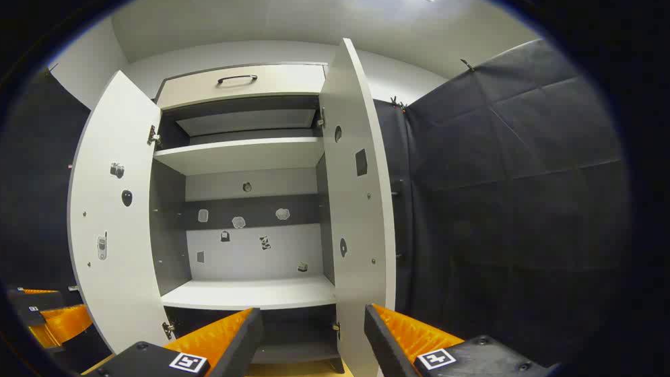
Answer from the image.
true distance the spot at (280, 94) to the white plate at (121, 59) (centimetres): Not visible
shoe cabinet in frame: YES
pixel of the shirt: No shirt visible
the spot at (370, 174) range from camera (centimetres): 29
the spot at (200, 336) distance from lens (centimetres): 7
